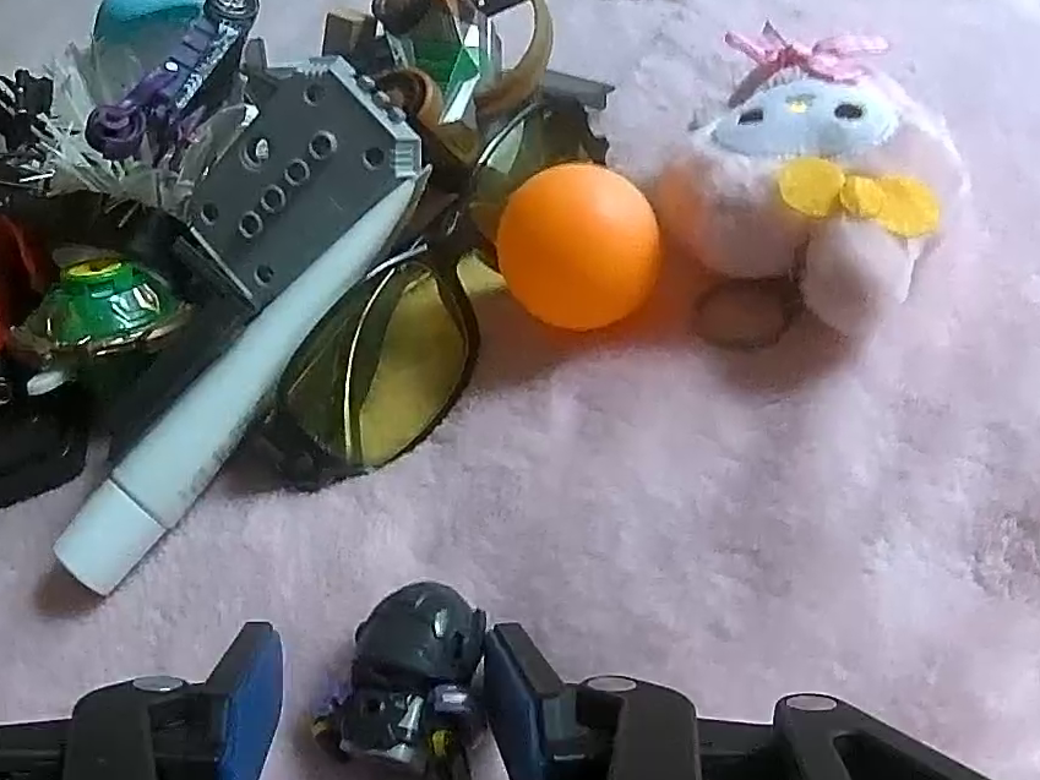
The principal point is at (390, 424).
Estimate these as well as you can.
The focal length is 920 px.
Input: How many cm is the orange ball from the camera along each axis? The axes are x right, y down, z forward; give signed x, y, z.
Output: (4.5, -4.3, 20.5)
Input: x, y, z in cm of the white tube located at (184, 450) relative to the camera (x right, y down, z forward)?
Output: (-4.6, 0.4, 20.8)
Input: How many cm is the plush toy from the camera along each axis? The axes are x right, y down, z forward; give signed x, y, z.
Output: (9.6, -5.6, 17.9)
